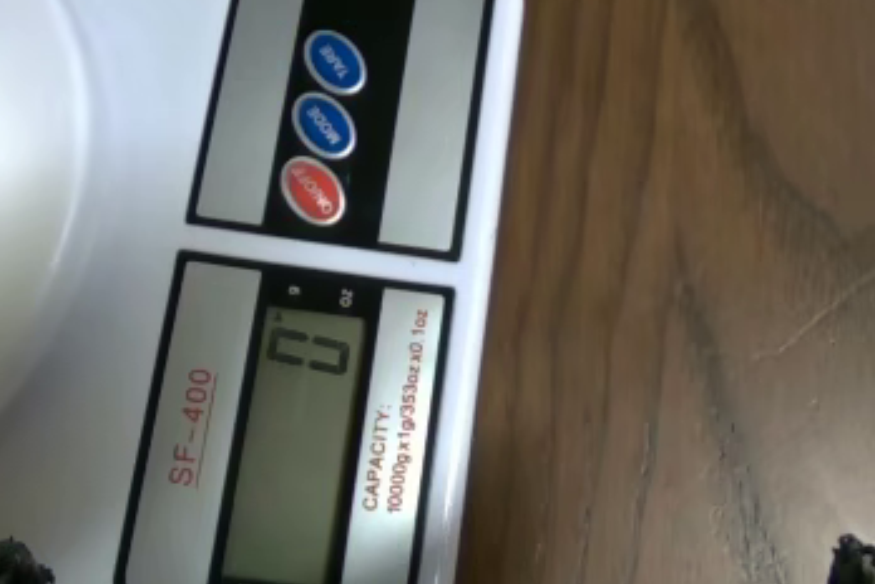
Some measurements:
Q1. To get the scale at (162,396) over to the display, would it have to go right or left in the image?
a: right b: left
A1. a: right

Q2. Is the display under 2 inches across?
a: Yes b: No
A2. a: Yes

